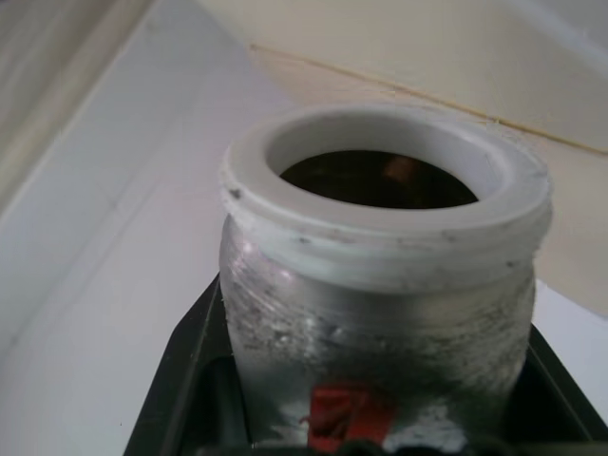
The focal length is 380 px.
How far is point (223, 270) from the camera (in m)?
0.06
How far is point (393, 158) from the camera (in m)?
0.07
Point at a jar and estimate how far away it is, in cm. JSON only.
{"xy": [296, 271], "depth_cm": 5.8}
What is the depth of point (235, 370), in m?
0.06
